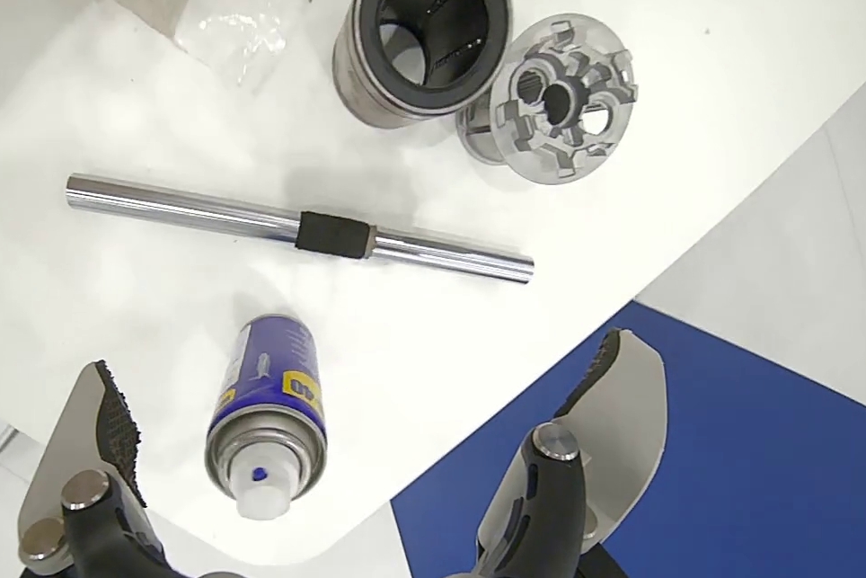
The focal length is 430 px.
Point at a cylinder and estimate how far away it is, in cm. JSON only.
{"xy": [456, 19], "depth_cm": 14.0}
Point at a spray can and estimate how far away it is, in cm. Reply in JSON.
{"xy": [269, 431], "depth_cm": 14.2}
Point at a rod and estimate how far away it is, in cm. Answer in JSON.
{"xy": [92, 193], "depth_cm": 18.6}
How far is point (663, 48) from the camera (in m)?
0.205
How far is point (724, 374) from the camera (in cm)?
55.4
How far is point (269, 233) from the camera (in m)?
0.205
